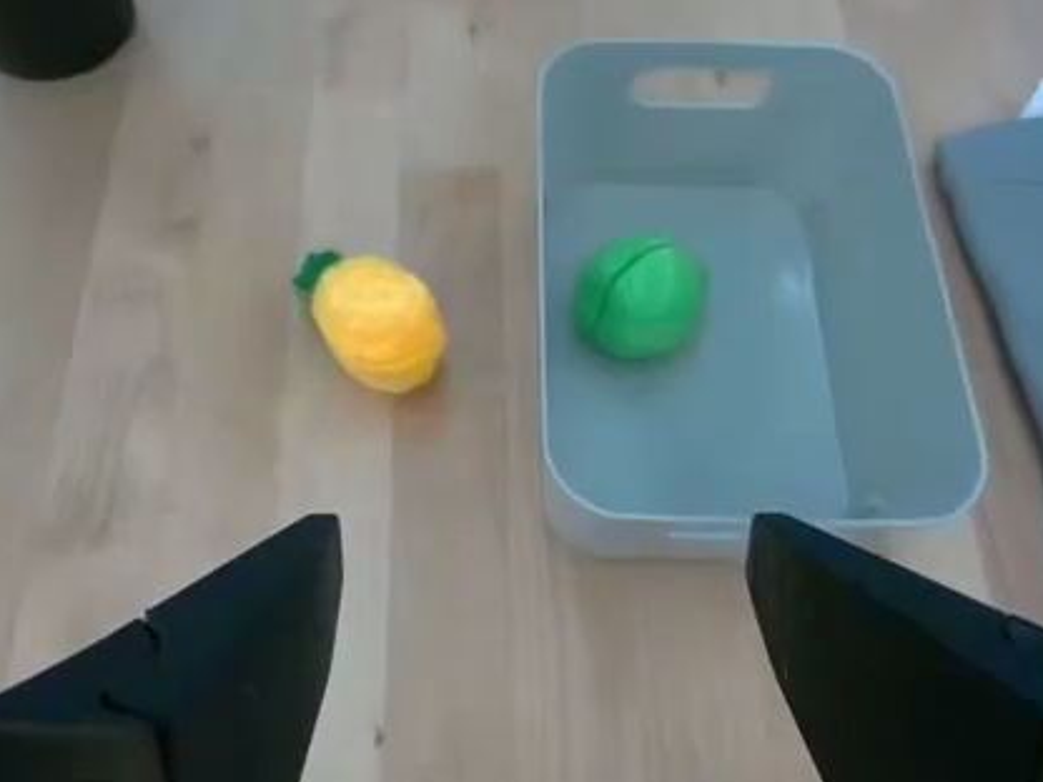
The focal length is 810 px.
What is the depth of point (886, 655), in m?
0.08
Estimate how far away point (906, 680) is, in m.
0.07
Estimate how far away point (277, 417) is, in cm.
33.9
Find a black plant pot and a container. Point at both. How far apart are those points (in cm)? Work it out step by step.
Black plant pot: pixel (41, 8), depth ~ 36.5 cm
Container: pixel (806, 417), depth ~ 34.1 cm
Gap across the image ~ 38.4 cm
Depth gap = 36.5 - 34.1 = 2.4 cm
Distance = sqrt(gap across the image**2 + depth gap**2) = sqrt(38.4**2 + 2.4**2) = 38.5 cm
